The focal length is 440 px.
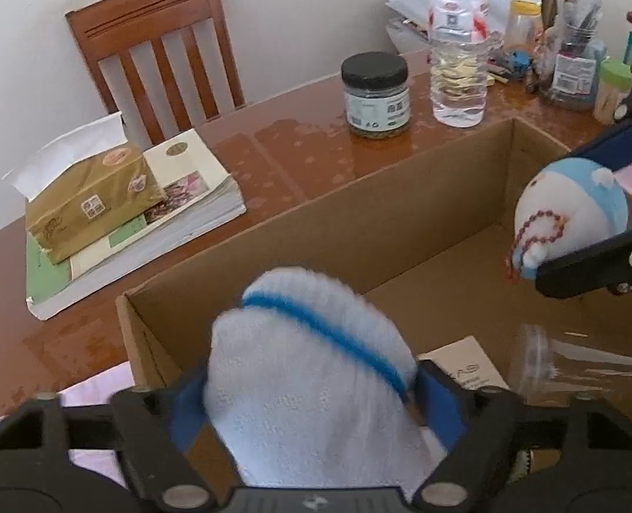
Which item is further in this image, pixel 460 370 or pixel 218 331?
pixel 460 370

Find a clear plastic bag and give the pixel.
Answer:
(579, 359)

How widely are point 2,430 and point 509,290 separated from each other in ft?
1.053

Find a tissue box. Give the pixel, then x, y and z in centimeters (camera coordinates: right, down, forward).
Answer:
(90, 197), at (-20.3, -5.3, 35.7)

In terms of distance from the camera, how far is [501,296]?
0.307 m

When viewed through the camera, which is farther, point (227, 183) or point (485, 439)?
point (227, 183)

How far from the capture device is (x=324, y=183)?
0.426 meters

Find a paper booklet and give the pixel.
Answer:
(464, 368)

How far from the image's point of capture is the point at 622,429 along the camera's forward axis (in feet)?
0.223

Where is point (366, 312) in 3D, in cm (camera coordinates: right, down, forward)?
(1.6, 1.8, 13.6)

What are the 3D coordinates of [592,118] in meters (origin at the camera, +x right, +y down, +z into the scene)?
(0.345, -0.174, 0.450)

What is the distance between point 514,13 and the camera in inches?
20.77

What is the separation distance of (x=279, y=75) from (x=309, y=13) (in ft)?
0.670

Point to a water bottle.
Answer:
(458,33)

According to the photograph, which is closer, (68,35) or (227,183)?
(227,183)

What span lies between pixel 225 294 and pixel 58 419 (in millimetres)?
179

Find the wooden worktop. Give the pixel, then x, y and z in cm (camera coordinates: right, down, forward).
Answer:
[296, 145], at (-2.2, -12.4, 47.8)

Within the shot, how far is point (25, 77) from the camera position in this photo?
2.863ft

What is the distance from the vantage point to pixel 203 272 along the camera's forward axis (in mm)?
238

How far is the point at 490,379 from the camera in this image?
0.235 meters

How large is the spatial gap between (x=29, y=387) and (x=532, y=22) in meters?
0.751

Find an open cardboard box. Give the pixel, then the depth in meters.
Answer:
(379, 215), 0.276 meters

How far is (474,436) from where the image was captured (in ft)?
0.248
